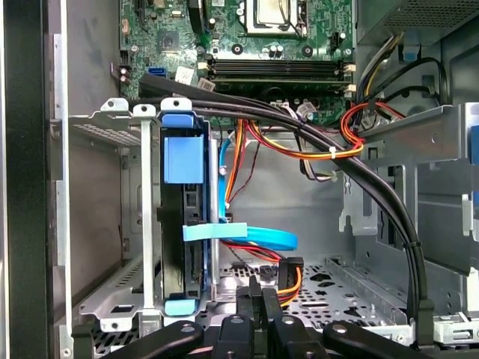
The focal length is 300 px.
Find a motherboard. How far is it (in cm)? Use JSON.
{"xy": [265, 50], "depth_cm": 31.1}
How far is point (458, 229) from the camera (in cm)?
18.1
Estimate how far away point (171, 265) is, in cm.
17.1
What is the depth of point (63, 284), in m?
0.15
